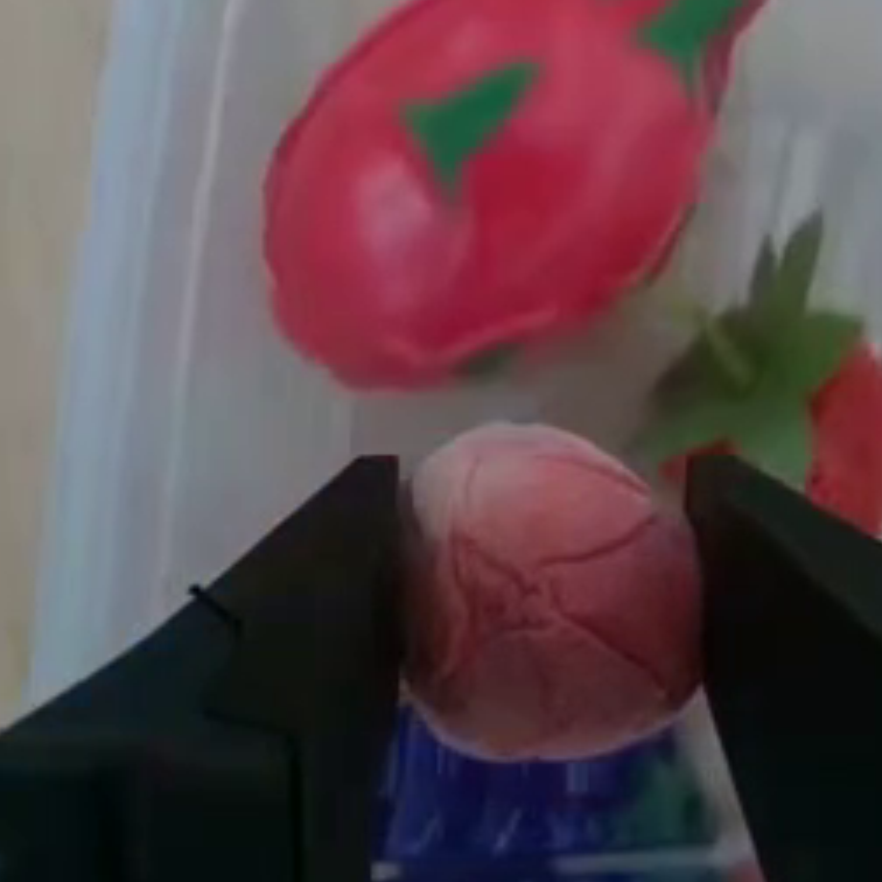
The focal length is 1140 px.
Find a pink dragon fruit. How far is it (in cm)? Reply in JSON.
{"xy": [477, 162], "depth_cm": 12.9}
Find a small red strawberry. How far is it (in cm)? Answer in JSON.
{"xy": [817, 407], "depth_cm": 13.6}
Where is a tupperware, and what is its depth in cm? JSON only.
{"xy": [180, 92], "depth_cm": 14.4}
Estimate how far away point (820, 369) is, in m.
0.14
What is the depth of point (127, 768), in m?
0.04
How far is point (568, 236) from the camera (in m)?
0.13
